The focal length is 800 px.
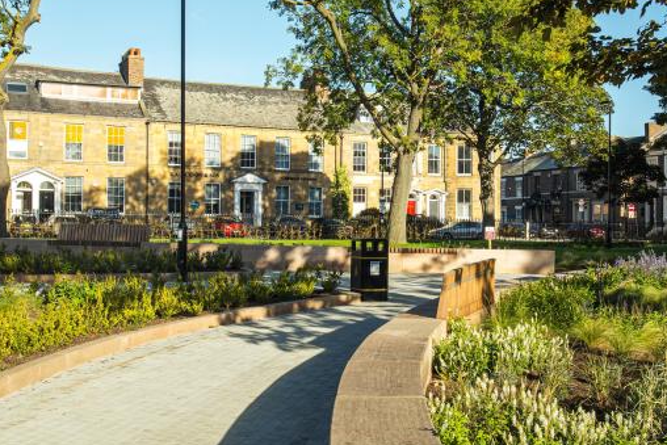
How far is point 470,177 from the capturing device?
2184 inches

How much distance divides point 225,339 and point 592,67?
6866mm

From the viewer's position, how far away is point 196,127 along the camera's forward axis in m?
48.4

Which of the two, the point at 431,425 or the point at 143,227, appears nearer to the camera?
the point at 431,425

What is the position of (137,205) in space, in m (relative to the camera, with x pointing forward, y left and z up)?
(47.42, 11.39, 1.04)

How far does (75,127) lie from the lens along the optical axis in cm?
4617

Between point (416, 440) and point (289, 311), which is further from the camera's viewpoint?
point (289, 311)

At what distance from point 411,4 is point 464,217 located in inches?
1198

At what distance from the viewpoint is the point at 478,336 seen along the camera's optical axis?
7.50m

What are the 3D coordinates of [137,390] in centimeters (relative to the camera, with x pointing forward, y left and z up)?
(860, 204, -175)

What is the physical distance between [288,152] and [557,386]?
148 feet

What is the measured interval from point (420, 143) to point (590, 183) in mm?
16062

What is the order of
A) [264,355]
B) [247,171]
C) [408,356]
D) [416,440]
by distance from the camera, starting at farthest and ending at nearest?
[247,171] → [264,355] → [408,356] → [416,440]

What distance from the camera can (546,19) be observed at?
238 inches

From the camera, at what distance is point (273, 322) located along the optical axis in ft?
43.7

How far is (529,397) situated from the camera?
17.2 feet

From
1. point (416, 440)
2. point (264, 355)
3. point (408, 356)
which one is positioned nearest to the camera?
point (416, 440)

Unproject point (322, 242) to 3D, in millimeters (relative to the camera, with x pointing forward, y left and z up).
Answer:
(32428, 416, -775)

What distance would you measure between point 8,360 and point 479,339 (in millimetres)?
5222

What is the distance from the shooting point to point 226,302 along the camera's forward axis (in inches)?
526

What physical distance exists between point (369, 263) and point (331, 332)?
14.3 feet

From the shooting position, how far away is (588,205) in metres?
68.6

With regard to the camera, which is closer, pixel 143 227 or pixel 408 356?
pixel 408 356
